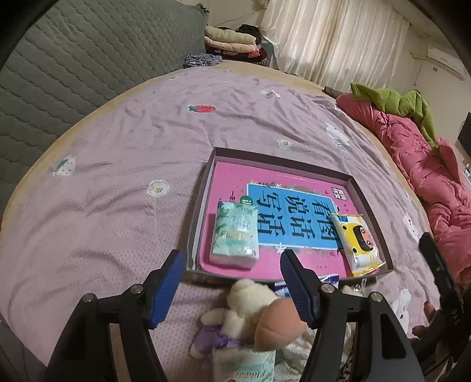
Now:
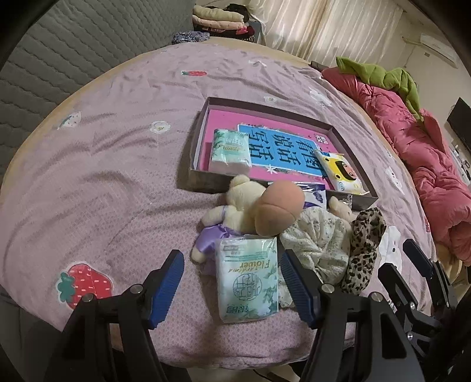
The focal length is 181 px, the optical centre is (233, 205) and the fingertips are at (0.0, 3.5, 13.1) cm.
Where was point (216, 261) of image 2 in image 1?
[213, 369]
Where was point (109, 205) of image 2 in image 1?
[104, 289]
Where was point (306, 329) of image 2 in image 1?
out of view
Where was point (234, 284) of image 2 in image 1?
out of view
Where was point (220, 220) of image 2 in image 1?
[219, 323]
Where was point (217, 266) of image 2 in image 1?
[213, 373]
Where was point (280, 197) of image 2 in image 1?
[280, 322]
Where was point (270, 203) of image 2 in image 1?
[269, 328]
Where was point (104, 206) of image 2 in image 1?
[99, 289]
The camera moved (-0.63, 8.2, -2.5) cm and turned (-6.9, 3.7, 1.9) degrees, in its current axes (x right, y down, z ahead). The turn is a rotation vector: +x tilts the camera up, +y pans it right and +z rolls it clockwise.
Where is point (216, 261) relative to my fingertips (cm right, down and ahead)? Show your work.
In image 1: (213, 369)
Lens distortion: too large to triangulate
Depth ≈ 14.7 cm
Right of the camera ≈ -1.4 cm
Down from the camera ≈ 4.7 cm
Offset = (right, down, depth) - fingertips = (-1.4, 4.7, 14.7) - (0.0, 3.5, 13.1) = (-1.4, 1.2, 1.6) cm
Between the fingers? maybe
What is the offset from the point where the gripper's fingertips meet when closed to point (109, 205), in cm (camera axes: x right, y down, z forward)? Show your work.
In image 1: (104, 289)
Lens distortion: too large to triangulate
Depth ≈ 17.5 cm
Right of the camera ≈ -14.6 cm
Down from the camera ≈ 0.0 cm
Offset = (right, down, depth) - fingertips = (-14.6, 0.0, 17.5) - (0.0, 3.5, 13.1) = (-14.6, -3.5, 4.4) cm
Between the fingers? no
